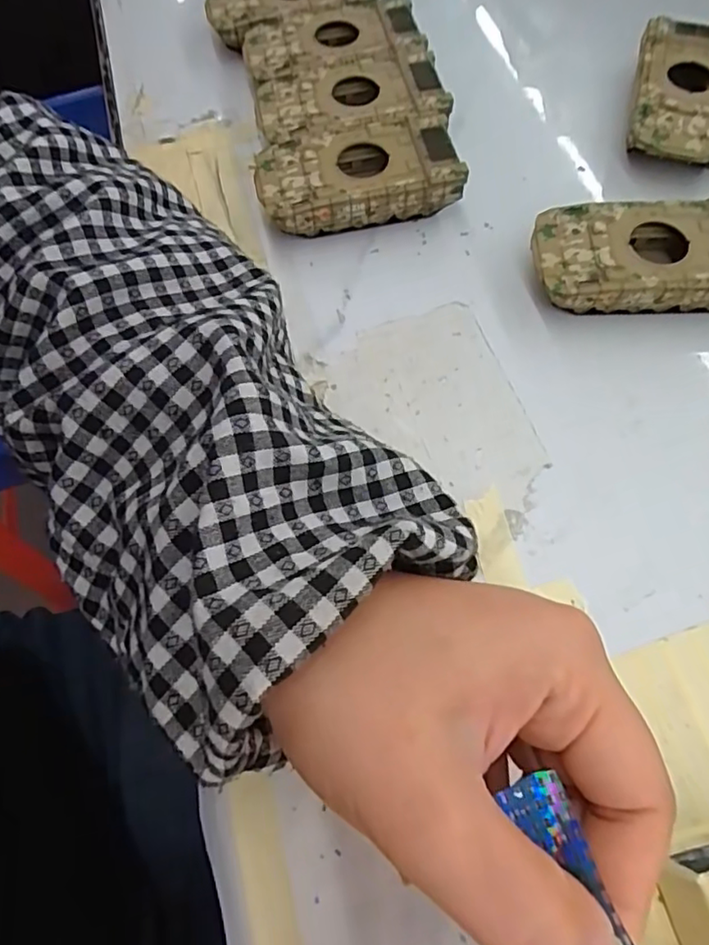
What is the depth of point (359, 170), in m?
0.278
